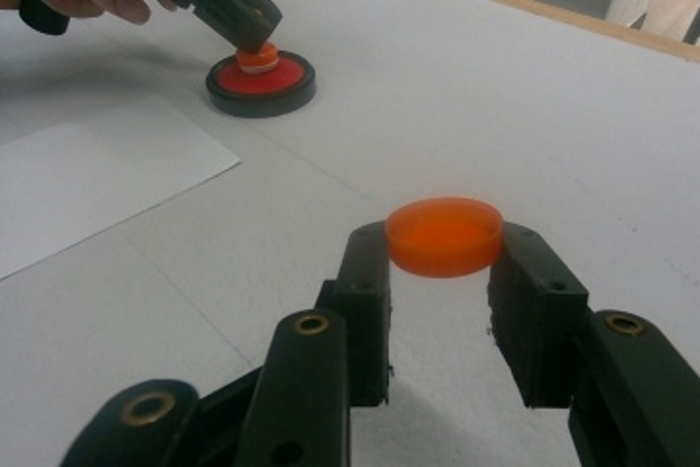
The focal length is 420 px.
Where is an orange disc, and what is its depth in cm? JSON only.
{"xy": [442, 230], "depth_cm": 10.6}
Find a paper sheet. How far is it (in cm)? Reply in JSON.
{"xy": [88, 172], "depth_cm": 21.9}
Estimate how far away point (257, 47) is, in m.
0.26
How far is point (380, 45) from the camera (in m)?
0.34
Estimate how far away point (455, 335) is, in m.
0.16
